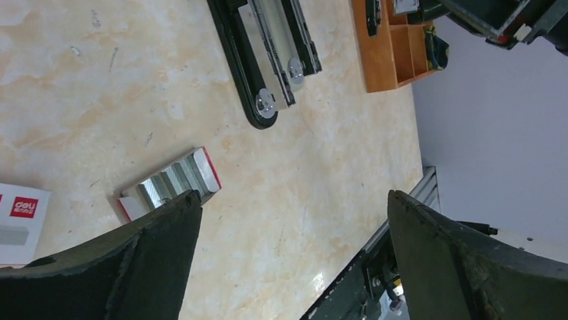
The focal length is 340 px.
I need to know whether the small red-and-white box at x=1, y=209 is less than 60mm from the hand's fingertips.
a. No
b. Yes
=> a
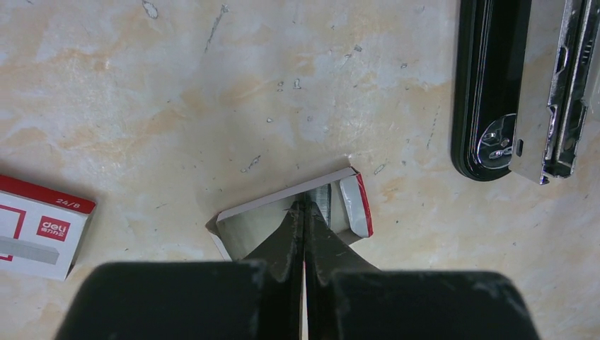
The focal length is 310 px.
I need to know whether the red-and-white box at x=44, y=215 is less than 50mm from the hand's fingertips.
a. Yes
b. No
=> b
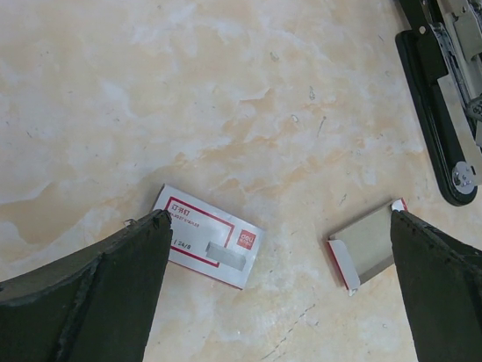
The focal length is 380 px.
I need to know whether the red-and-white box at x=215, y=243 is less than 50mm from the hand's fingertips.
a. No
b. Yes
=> a
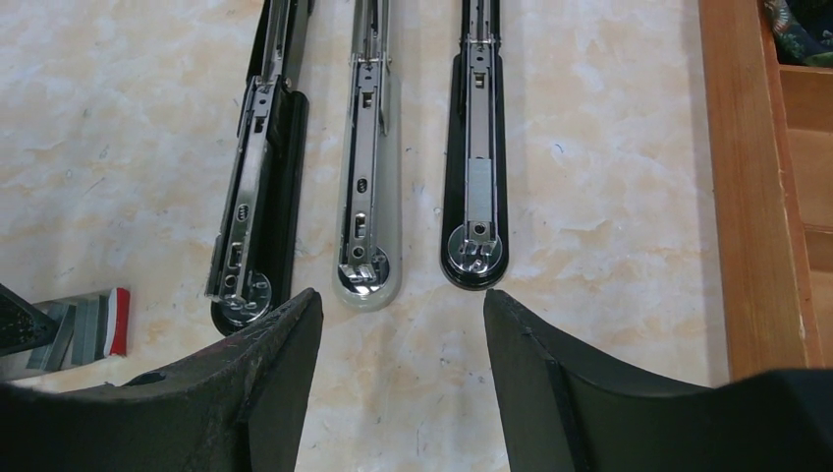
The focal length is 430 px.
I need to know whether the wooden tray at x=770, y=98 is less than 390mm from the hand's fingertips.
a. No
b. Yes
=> b
